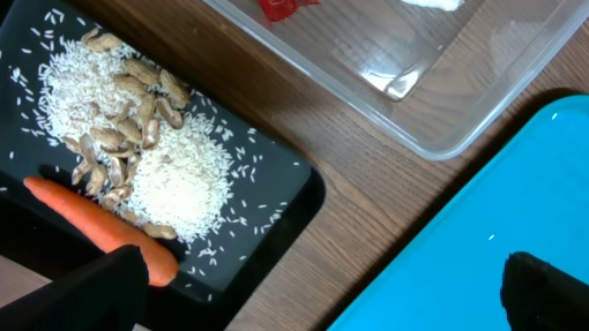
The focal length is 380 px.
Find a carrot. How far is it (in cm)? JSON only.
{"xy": [102, 226], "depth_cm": 29.1}
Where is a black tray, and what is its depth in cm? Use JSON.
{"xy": [5, 4], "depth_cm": 25.8}
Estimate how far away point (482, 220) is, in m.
0.325
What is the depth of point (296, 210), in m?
0.310
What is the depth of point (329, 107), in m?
0.296
